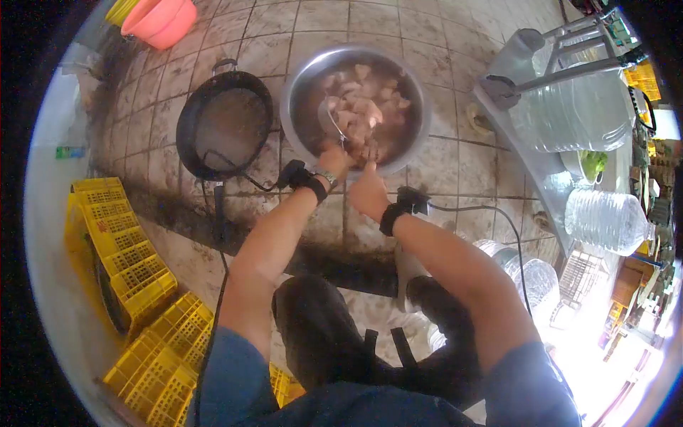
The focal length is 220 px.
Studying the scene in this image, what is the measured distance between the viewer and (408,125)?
639 mm

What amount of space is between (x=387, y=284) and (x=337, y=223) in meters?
0.272

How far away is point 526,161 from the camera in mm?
529

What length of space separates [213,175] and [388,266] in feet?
2.183

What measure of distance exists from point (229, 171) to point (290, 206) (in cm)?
38.2

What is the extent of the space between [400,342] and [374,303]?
10.34 inches

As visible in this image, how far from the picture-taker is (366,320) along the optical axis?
709 millimetres

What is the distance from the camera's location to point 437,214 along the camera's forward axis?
73.5 cm

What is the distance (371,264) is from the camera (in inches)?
28.21

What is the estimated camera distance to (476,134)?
2.365ft

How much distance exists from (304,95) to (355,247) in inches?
19.56

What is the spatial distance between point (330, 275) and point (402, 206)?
1.419ft

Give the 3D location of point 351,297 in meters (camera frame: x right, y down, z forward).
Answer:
(-0.022, 0.280, 0.701)

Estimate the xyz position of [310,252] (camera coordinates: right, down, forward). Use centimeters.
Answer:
(-14.8, 12.1, 67.6)

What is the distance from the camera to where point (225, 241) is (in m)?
0.621

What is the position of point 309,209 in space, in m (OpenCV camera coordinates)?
(-0.084, -0.009, 0.376)

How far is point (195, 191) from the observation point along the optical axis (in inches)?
23.49

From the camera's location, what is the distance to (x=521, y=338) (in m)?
0.197
